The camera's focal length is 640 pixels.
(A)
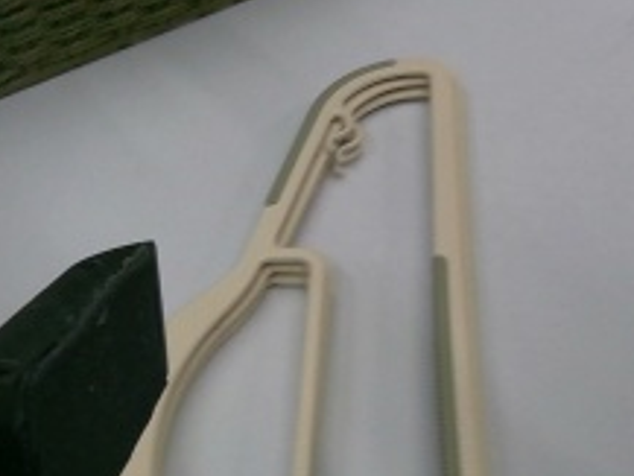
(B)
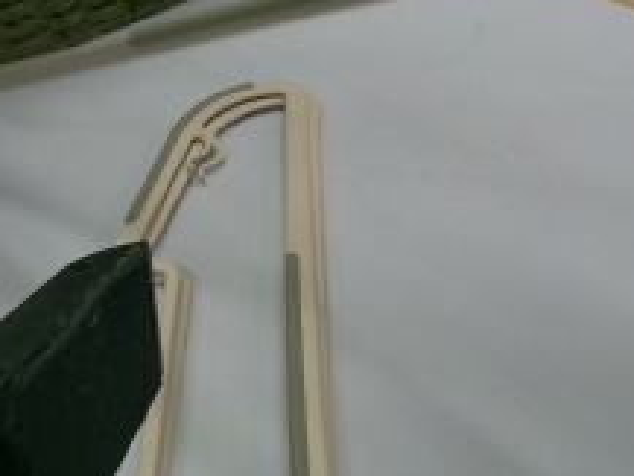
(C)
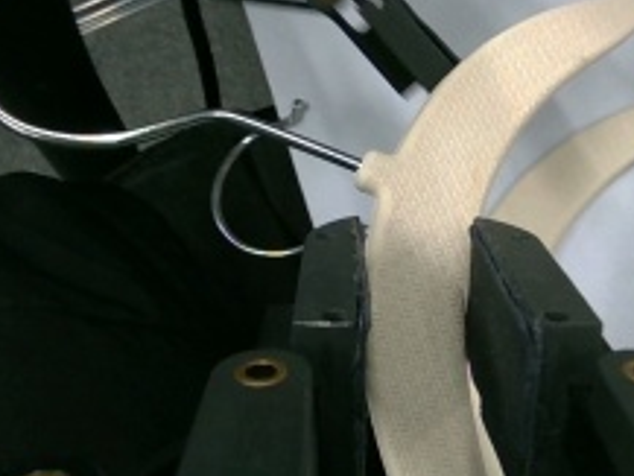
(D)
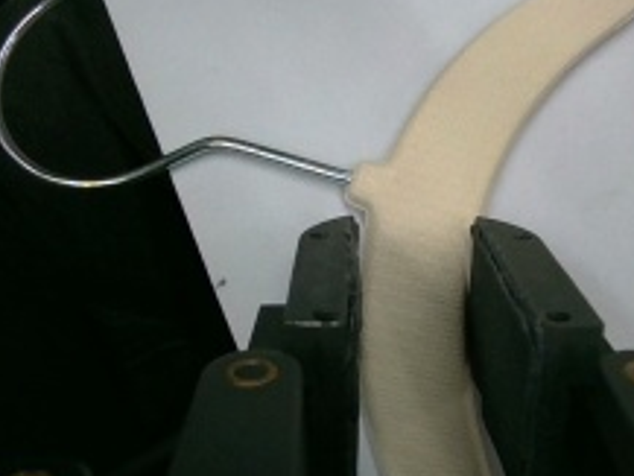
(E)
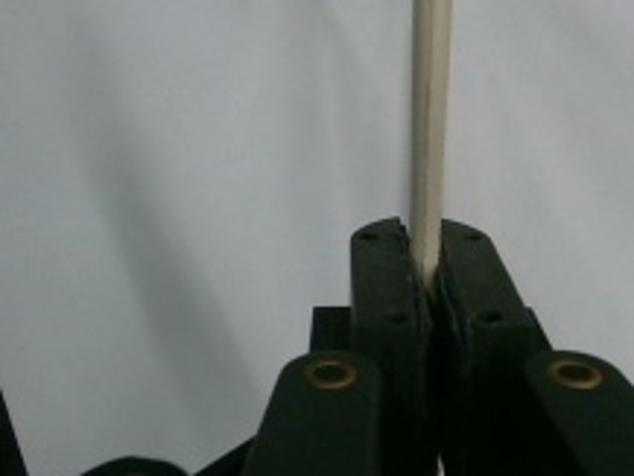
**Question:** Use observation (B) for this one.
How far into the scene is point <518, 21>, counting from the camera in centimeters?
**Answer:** 42.0 centimeters or so.

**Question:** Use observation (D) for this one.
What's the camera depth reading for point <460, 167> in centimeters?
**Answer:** Close to 11.3 centimeters.

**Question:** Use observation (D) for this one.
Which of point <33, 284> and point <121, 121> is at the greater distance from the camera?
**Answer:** My answer is point <121, 121>.

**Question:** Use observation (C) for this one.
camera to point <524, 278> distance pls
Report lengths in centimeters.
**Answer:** Depth: 7.6 centimeters.

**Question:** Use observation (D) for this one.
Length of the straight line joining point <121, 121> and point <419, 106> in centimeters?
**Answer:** Roughly 15.2 centimeters.

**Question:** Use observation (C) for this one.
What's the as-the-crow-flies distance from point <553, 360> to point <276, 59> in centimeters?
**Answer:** They're about 17.0 centimeters apart.

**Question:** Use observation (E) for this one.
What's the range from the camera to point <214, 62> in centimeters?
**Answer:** About 19.4 centimeters from the camera.

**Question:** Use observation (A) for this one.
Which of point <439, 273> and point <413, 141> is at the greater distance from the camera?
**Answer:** Point <413, 141> sits farther back.

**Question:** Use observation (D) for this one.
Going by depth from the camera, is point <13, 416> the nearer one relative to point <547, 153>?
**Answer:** no

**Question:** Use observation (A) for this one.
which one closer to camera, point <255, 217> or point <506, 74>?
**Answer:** Pretty sure it's point <255, 217>.

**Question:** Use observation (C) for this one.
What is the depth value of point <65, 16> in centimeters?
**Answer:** Close to 40.8 centimeters.

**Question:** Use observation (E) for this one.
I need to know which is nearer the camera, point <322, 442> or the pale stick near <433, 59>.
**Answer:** Point <322, 442> sits closer.

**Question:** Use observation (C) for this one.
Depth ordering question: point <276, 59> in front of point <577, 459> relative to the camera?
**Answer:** no

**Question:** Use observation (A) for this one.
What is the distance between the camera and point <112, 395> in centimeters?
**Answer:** About 8.3 centimeters.

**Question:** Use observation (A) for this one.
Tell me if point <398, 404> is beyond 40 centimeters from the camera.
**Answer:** no

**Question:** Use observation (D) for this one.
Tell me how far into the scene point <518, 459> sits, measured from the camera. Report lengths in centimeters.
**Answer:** Approximately 7.2 centimeters.

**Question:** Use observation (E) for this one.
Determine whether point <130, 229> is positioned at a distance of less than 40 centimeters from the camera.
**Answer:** yes

